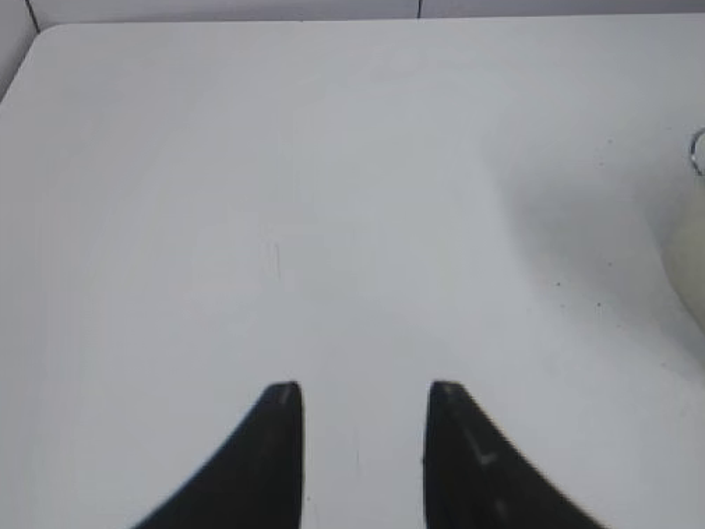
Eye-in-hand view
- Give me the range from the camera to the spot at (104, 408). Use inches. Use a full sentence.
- Relative to the camera, the spot at (104, 408) sits at a depth of 15.6 in.
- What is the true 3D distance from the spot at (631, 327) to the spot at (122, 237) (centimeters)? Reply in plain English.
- Straight-line distance, the spot at (631, 327) to the spot at (122, 237): 34.9 cm.
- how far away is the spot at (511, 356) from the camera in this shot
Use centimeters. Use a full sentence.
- Measured from the camera, the spot at (511, 356) is 42.1 cm away.
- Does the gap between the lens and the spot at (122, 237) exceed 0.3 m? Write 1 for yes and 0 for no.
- 1
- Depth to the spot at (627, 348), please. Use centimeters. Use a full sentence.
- In camera coordinates, the spot at (627, 348) has a depth of 42.6 cm.
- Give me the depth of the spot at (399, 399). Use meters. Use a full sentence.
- The spot at (399, 399) has a depth from the camera of 0.399 m.
